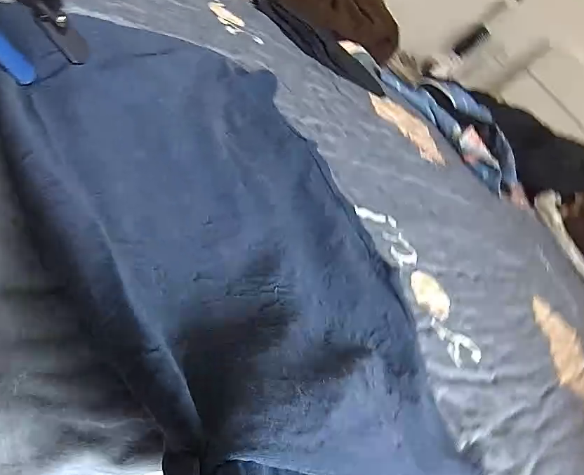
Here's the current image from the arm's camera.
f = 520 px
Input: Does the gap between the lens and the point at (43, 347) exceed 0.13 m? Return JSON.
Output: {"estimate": true}
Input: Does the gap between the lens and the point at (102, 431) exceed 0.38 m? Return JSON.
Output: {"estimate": false}
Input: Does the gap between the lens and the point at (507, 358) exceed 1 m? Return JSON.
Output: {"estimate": false}
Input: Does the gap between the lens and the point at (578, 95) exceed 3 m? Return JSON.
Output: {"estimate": false}
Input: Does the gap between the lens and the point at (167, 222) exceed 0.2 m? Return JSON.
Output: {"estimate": true}
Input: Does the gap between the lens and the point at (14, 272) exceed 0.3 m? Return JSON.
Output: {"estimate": false}
